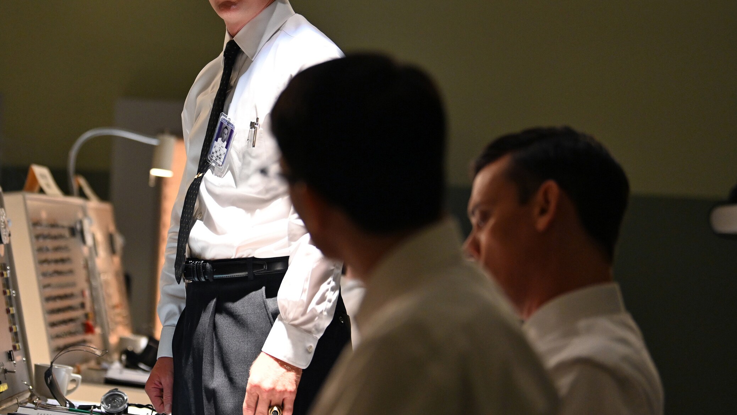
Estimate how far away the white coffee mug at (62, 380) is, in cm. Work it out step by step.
Edge pixels: (34, 380), (81, 380)
Actual size ~ 9.4 cm
Size in the image = 81 - 34 = 47 px
Focal length ~ 2310 px
Distance from the camera = focal length * actual size / size in the image = 2310 * 9.4 / 47 = 462.0 cm
